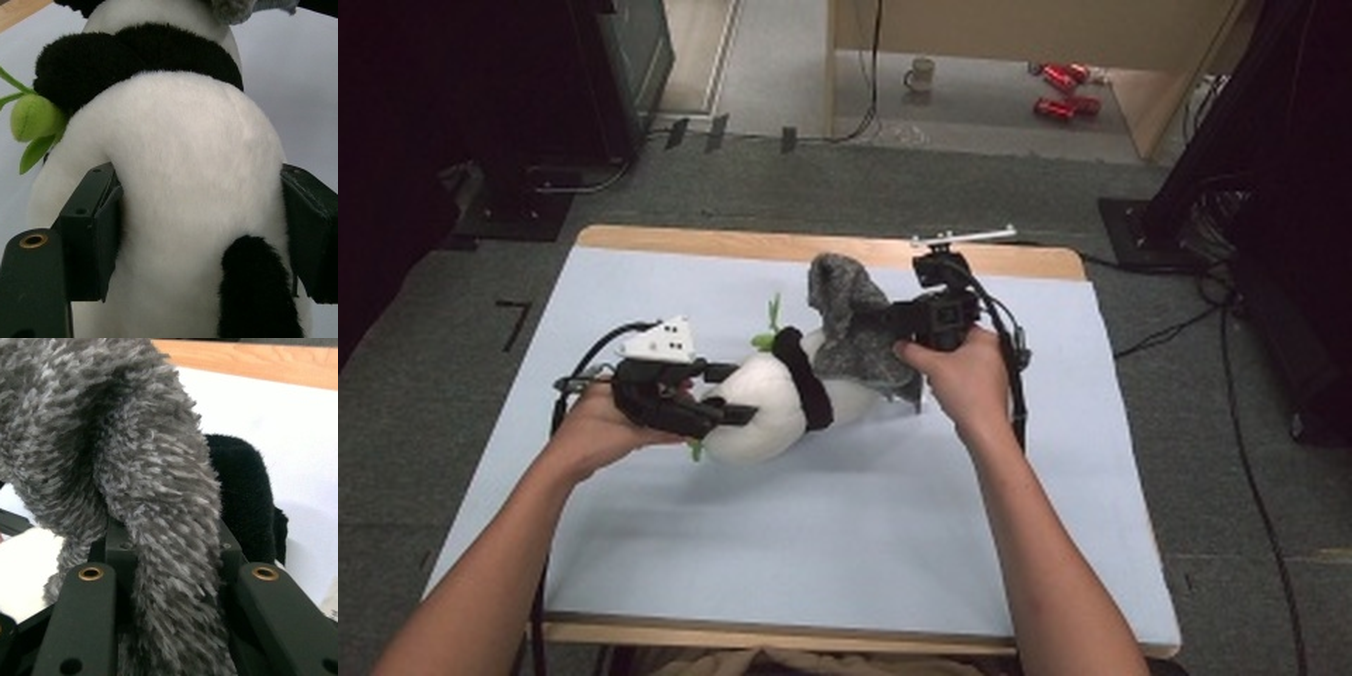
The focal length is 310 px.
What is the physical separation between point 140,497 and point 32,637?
4.1cm

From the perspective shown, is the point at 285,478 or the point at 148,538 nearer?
the point at 148,538

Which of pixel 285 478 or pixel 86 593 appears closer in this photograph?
pixel 86 593

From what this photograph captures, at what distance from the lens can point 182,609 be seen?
0.07 metres

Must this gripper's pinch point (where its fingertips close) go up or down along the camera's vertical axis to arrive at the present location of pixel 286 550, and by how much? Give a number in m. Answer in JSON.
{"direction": "down", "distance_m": 0.028}

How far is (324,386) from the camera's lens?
345 mm

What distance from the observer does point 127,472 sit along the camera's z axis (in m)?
0.08

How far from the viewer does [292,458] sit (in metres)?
0.30

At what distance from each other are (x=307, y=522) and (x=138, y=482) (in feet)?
0.72

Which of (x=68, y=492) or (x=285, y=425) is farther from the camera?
(x=285, y=425)

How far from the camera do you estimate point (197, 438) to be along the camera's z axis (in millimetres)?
82

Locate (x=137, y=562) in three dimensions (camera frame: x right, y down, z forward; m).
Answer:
(-0.008, 0.015, 0.080)

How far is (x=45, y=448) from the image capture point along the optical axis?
7.7 cm

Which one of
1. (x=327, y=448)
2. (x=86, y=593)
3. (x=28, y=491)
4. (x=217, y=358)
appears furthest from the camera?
(x=217, y=358)

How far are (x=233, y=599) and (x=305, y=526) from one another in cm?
20.9

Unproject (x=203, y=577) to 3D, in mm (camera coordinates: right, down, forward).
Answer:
(8, 17, 75)

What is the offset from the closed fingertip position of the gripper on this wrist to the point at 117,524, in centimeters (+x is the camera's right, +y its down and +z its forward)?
(-1.2, -0.1, -2.2)

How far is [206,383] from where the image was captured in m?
0.40

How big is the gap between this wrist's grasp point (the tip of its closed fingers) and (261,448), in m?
0.23

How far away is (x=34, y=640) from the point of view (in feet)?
0.21

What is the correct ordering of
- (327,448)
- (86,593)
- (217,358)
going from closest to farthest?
(86,593) < (327,448) < (217,358)

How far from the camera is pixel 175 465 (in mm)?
78

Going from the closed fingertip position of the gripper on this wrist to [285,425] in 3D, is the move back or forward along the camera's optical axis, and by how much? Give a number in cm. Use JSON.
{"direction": "forward", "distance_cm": 20.4}

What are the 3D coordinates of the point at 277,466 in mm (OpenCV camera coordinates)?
(101, -37, 298)

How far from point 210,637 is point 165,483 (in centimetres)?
3.9

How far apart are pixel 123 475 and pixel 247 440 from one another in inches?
10.58

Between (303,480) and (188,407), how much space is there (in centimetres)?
23.1
